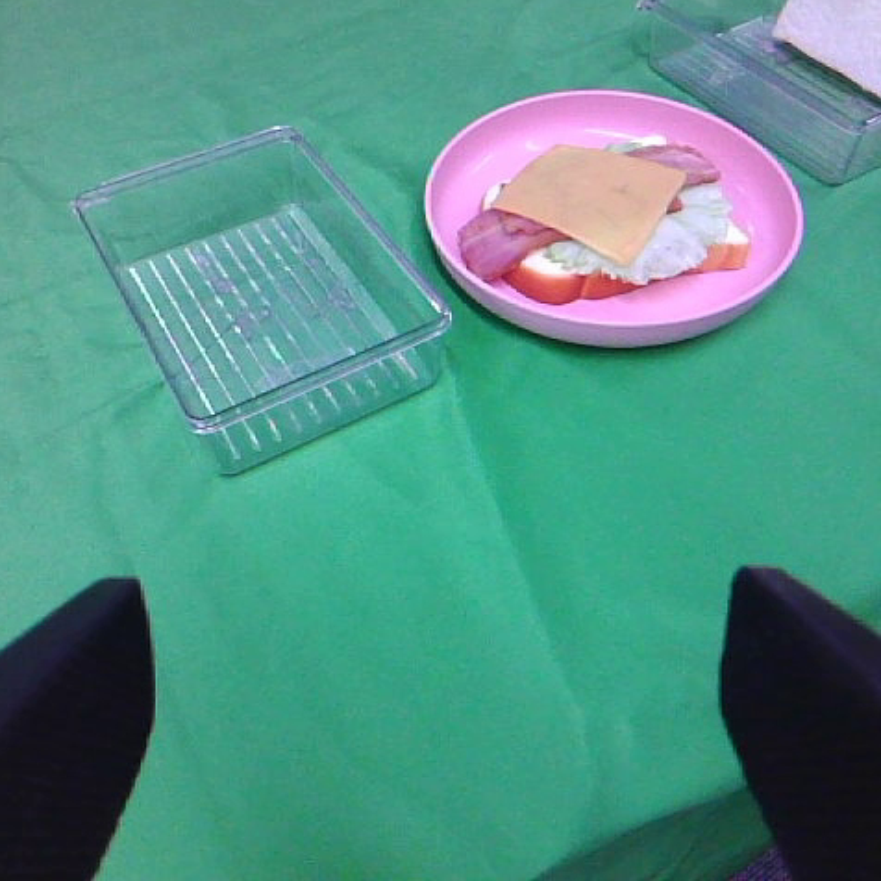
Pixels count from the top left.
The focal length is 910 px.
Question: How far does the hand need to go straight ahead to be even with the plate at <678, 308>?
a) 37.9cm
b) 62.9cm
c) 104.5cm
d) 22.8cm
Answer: a) 37.9cm

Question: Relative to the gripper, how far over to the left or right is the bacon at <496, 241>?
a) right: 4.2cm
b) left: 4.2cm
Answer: a) right: 4.2cm

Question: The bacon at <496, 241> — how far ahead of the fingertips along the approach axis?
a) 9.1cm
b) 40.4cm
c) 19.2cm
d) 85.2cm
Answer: b) 40.4cm

